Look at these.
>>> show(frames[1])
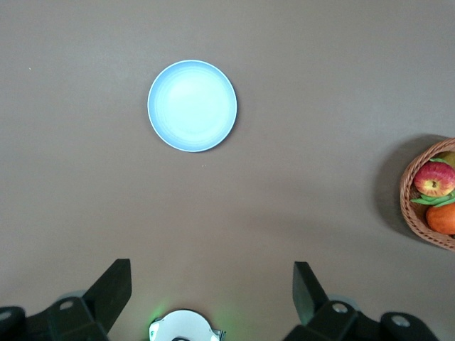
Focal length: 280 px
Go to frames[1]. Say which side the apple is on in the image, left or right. right
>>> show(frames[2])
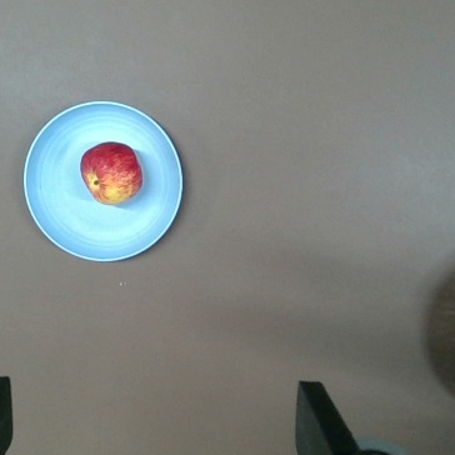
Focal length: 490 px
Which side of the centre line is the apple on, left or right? left
